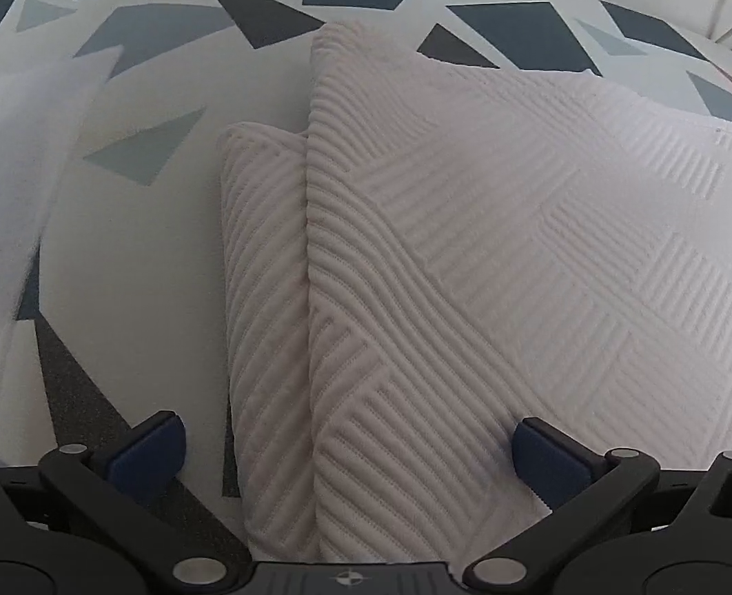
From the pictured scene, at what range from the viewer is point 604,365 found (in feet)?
0.55

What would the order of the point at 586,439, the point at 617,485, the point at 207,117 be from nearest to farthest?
1. the point at 617,485
2. the point at 586,439
3. the point at 207,117

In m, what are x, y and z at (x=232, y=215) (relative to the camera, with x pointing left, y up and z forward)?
(0.046, 0.028, 0.172)

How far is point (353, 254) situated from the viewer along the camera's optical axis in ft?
0.51

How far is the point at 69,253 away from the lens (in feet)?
0.57

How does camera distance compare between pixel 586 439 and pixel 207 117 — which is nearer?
pixel 586 439

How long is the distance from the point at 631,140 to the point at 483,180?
10.4 centimetres

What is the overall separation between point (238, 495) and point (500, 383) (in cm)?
8.5

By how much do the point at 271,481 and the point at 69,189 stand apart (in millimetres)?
153

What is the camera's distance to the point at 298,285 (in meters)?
0.15

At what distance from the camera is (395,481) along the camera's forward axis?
0.416 feet

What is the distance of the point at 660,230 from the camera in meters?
0.20

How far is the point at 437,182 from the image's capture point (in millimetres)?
188

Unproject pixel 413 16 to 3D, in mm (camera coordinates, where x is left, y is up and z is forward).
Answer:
(-32, 181, 296)

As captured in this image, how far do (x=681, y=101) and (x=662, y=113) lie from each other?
0.245 feet

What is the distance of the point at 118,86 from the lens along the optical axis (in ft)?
0.76

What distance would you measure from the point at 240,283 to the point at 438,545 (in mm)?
97

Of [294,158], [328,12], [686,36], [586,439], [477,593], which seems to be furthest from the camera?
[686,36]

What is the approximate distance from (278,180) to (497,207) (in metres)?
0.08

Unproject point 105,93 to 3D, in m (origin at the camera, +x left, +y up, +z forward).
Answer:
(0.134, 0.107, 0.228)

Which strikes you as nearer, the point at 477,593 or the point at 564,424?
the point at 477,593

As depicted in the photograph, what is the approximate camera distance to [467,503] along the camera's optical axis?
13.0cm

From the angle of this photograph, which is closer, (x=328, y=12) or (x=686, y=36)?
(x=328, y=12)
